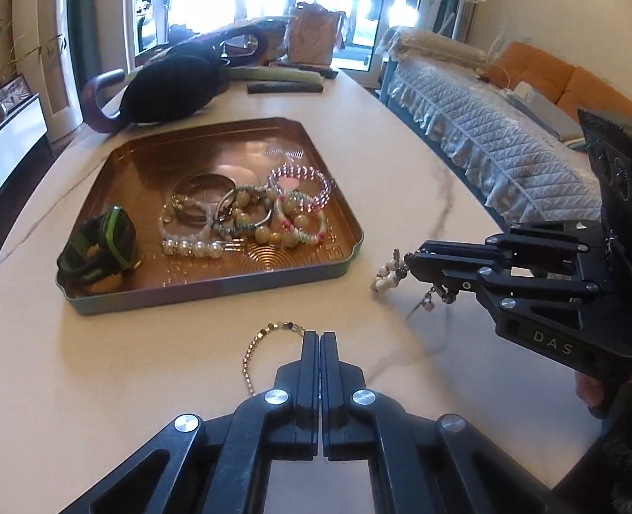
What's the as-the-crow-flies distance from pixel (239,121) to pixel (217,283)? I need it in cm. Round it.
It's about 25 cm.
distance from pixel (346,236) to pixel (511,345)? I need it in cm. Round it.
Looks like 17 cm.
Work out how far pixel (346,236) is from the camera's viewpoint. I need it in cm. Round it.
24 cm from the camera.
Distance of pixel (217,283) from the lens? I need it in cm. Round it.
Somewhere near 18 cm.
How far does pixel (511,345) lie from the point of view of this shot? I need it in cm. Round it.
Estimated at 19 cm.
